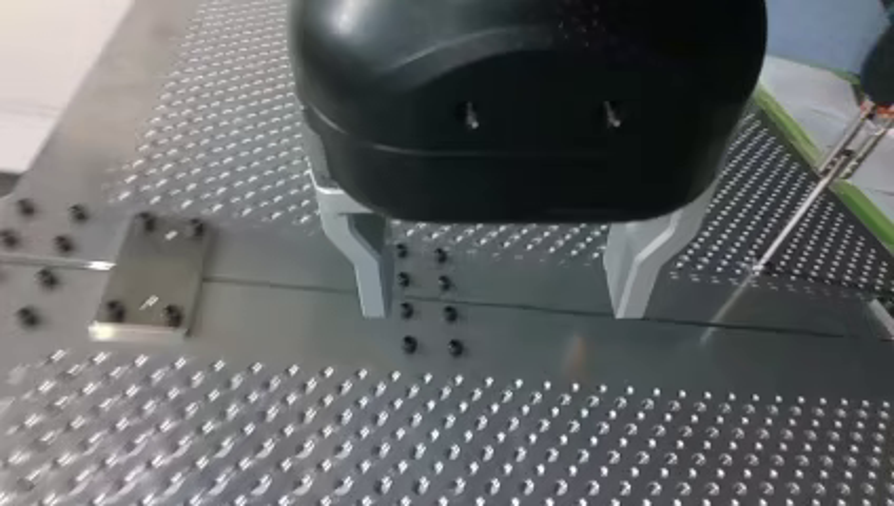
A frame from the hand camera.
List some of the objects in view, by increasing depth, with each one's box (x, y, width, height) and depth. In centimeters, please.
black bolt: [17, 306, 23, 23], 34.5 cm
black bolt: [105, 299, 22, 24], 35.8 cm
black bolt: [162, 306, 21, 21], 36.4 cm
black bolt: [36, 268, 23, 21], 36.9 cm
metal plate: [91, 213, 122, 129], 37.6 cm
black bolt: [0, 230, 19, 19], 38.2 cm
black bolt: [53, 236, 21, 19], 38.9 cm
black bolt: [15, 198, 21, 19], 40.4 cm
black bolt: [70, 205, 19, 18], 41.1 cm
black bolt: [137, 211, 19, 21], 41.7 cm
black bolt: [188, 219, 17, 19], 42.5 cm
metal rod: [753, 103, 133, 171], 51.6 cm

